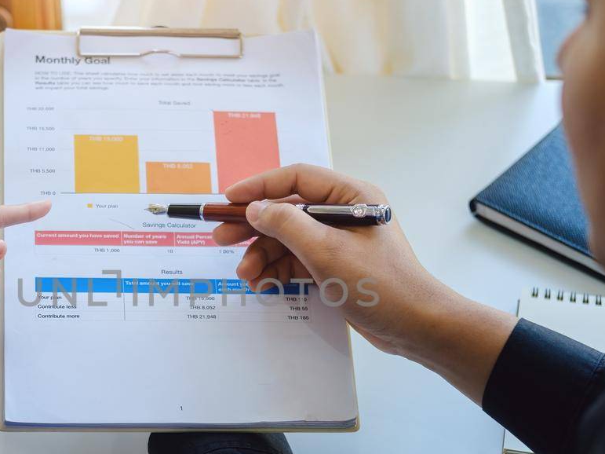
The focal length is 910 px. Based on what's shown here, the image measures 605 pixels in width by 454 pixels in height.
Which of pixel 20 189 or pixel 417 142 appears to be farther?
pixel 417 142

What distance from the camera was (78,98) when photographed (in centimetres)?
87

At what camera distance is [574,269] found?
98 cm

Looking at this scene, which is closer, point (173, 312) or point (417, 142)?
point (173, 312)

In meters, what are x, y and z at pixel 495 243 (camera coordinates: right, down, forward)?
(0.20, 0.02, 0.99)

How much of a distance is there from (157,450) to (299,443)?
0.13 metres

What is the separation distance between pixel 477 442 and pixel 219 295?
0.85 feet

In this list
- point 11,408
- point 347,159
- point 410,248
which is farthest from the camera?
point 347,159

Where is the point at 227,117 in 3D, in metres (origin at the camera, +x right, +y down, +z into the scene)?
(-0.07, -0.11, 0.89)

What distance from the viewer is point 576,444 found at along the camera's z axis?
72cm

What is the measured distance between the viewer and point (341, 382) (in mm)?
764

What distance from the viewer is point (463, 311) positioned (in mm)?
791

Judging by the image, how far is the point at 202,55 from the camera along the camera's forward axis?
0.92m

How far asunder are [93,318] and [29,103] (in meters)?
0.23

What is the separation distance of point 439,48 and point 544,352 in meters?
0.52

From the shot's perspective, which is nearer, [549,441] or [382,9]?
[549,441]

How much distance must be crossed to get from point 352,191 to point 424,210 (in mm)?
201

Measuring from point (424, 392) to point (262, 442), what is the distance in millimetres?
185

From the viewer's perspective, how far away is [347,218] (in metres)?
0.80

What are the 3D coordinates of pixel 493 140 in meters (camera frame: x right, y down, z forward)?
(0.22, -0.10, 1.10)

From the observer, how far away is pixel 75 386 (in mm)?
718

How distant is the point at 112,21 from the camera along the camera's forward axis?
1184 millimetres

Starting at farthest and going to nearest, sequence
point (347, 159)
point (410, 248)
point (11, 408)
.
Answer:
point (347, 159), point (410, 248), point (11, 408)
